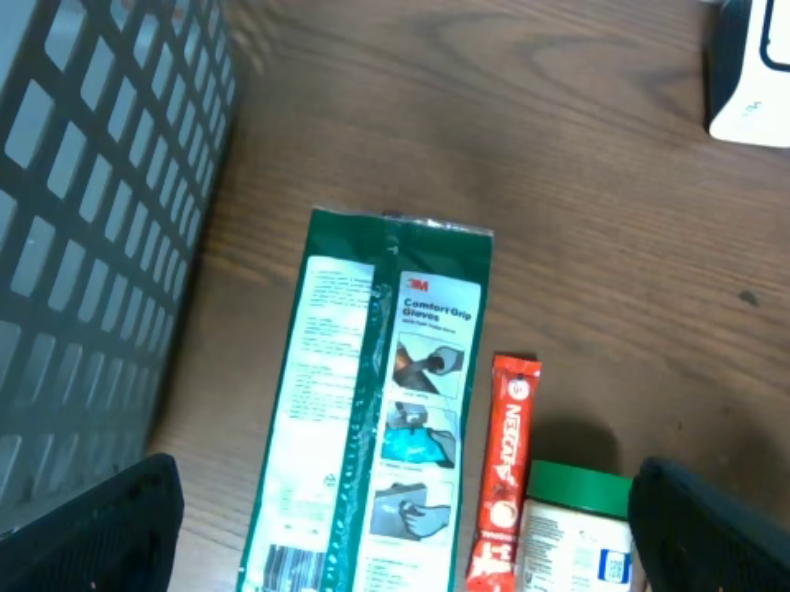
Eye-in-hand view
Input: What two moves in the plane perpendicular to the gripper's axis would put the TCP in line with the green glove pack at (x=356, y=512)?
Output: Left by 0.029 metres / down by 0.204 metres.
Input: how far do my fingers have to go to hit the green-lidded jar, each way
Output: Right by 0.098 metres / down by 0.181 metres / forward by 0.140 metres.
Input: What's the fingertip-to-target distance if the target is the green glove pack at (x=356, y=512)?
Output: About 0.271 metres.
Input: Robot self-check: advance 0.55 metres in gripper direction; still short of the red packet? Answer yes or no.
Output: No.
